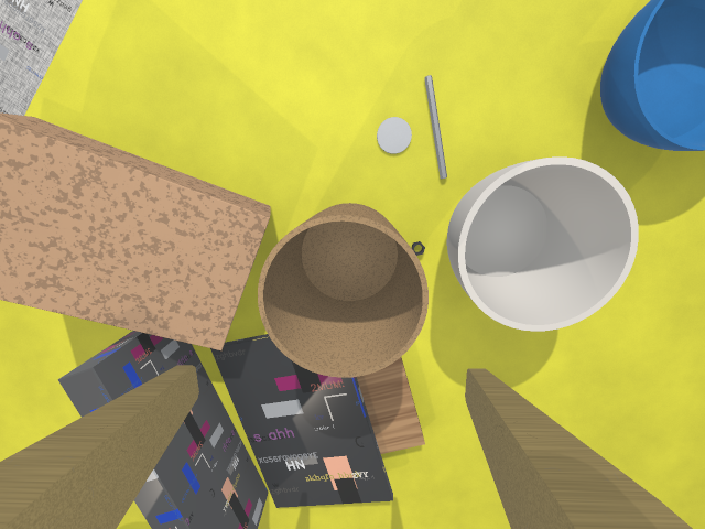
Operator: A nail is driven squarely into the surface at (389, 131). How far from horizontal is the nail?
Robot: 90°.
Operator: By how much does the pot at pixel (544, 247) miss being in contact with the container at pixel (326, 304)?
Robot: 2.5 cm.
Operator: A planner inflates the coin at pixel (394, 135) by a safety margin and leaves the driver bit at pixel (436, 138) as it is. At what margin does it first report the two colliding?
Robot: 1.5 cm.
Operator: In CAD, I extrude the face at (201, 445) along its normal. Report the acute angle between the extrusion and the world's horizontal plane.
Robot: 0°.
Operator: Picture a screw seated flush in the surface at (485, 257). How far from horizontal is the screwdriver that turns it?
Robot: 90°.
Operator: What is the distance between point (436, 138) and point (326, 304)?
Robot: 14.7 cm.
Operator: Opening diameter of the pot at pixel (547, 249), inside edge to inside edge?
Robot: 9.3 cm.
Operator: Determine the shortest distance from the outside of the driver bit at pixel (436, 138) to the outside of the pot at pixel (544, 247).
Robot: 2.0 cm.
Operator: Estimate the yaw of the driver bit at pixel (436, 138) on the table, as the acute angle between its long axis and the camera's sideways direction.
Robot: 77°.
